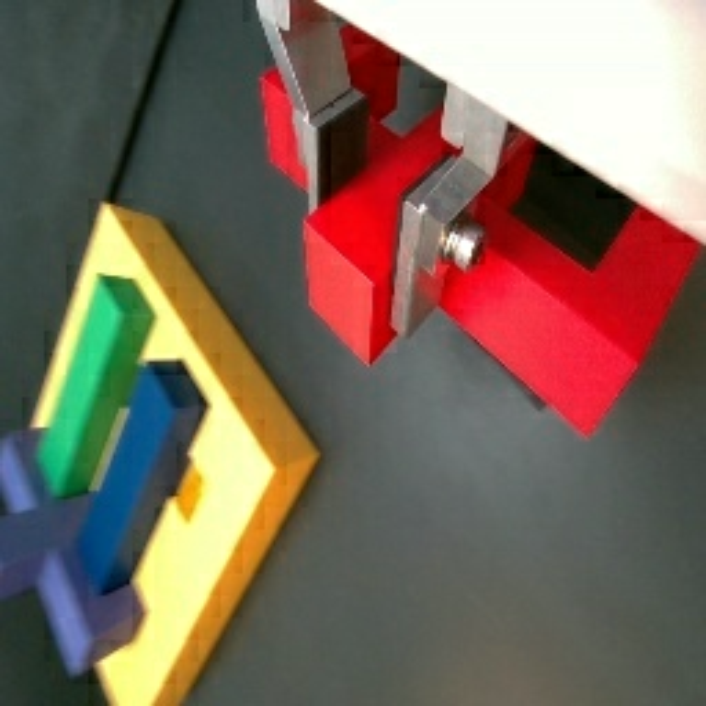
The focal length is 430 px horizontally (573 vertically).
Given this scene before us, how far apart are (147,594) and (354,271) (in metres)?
0.29

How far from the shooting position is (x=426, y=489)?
27.0cm

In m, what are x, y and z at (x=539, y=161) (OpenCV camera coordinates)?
(0.102, -0.077, 0.225)

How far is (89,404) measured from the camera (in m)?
0.31

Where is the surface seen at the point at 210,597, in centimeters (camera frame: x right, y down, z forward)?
(-9.2, 12.4, 29.5)

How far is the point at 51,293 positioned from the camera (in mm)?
448

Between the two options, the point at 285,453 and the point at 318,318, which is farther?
the point at 318,318

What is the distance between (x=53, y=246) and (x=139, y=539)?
10.35 inches

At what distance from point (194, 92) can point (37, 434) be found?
0.26 meters

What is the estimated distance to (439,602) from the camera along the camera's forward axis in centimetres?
26.5

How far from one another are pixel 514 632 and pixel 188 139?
376 millimetres

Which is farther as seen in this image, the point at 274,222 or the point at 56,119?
the point at 56,119

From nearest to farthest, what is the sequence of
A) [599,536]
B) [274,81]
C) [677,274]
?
1. [677,274]
2. [274,81]
3. [599,536]

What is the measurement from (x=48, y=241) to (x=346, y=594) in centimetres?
38.8

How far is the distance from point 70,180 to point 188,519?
0.28 m

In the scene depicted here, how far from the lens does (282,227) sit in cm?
32.6

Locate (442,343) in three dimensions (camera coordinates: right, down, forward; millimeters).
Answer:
(60, -6, 264)

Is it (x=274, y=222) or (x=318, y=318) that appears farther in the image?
(x=274, y=222)

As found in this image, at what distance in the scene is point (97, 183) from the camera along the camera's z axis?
0.42 metres

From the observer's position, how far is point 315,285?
15.9 centimetres

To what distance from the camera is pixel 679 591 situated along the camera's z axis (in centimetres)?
20.5

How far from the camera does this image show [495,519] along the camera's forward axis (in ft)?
0.82

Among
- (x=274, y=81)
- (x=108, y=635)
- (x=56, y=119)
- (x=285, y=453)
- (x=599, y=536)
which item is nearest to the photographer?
(x=274, y=81)
